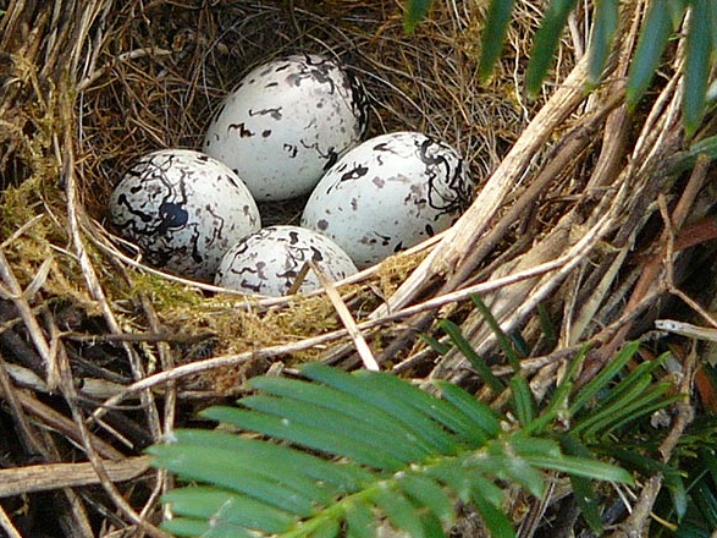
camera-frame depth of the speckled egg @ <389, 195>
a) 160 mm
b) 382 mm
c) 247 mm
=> c
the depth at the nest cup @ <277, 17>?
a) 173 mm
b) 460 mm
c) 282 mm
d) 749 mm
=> c
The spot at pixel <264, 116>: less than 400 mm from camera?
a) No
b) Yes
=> b
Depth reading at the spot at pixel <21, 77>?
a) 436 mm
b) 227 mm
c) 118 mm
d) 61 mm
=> b
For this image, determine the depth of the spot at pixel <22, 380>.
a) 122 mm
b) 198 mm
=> b
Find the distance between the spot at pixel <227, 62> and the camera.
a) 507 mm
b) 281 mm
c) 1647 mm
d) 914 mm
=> b
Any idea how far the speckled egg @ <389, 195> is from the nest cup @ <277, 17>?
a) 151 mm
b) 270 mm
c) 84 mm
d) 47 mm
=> d
